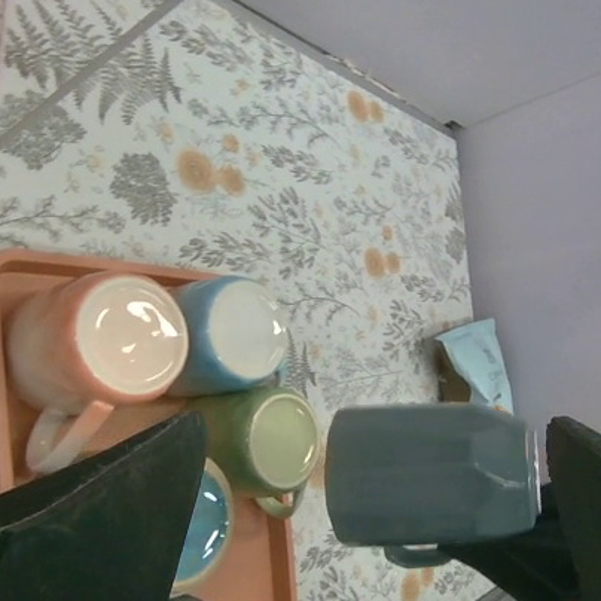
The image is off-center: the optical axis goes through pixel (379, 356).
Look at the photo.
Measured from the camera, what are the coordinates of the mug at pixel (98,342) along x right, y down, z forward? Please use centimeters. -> -16.0, -0.8, 33.0
